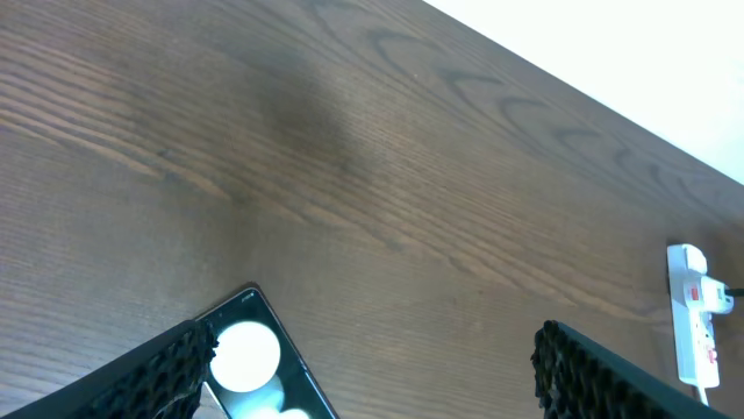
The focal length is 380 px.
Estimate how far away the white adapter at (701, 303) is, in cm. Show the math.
Actual size ≈ 20.0 cm
Edge pixels: (696, 248), (710, 386)
Apparent size = √((710 - 696)² + (386 - 248)²) = 139 px
Depth = focal length × actual size / apparent size = 380 × 20.0 / 139 = 54.7 cm
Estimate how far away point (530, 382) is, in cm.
43.6
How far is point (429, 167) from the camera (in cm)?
45.2
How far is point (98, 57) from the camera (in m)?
0.33
